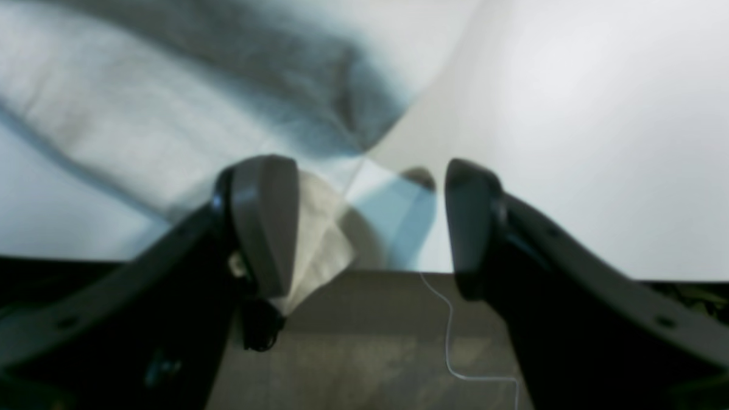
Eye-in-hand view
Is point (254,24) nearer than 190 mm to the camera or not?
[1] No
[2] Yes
[2] Yes
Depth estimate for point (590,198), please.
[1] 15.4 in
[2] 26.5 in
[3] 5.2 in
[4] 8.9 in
[3] 5.2 in
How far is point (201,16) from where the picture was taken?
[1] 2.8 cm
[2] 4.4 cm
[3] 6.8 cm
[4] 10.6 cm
[4] 10.6 cm
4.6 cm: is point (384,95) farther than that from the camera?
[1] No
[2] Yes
[2] Yes
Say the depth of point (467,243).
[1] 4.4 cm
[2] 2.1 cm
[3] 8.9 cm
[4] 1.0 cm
[3] 8.9 cm
